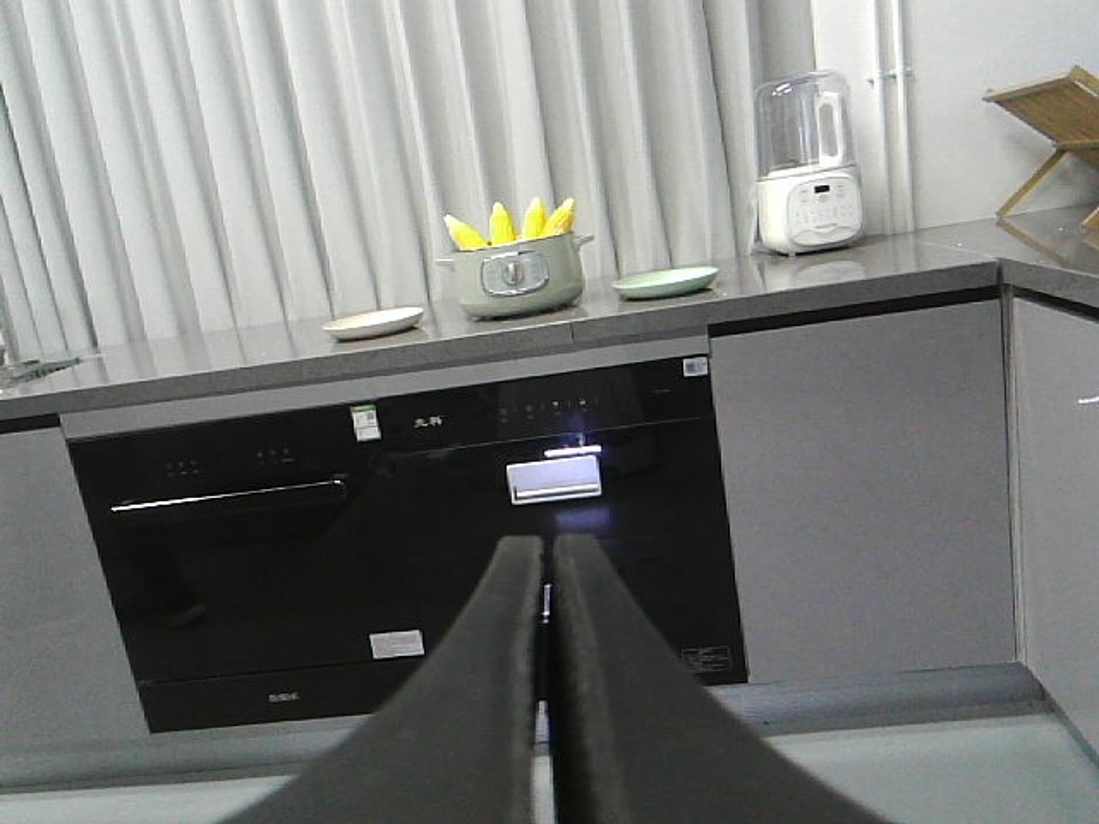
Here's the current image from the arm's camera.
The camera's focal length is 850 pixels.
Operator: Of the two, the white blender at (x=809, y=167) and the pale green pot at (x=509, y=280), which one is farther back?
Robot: The white blender sits farther back.
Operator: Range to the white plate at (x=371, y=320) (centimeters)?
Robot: Roughly 167.9 centimeters.
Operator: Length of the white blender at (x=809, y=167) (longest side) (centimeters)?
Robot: I'd say 36.8 centimeters.
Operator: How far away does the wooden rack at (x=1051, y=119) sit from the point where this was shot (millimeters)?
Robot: Approximately 1742 millimeters.
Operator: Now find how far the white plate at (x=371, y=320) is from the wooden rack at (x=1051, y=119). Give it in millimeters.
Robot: Around 1423 millimeters, point to point.
